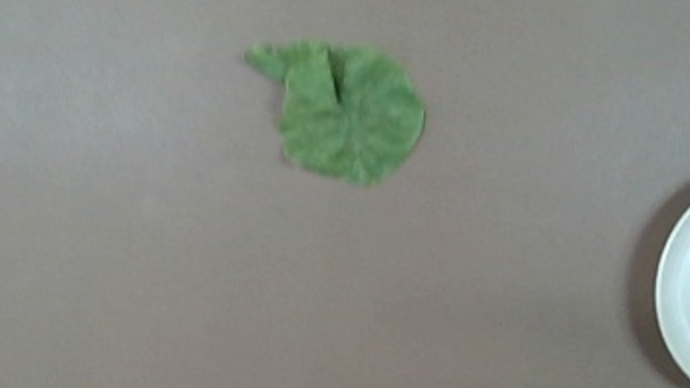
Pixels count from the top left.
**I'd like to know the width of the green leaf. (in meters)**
Approx. 0.11 metres.

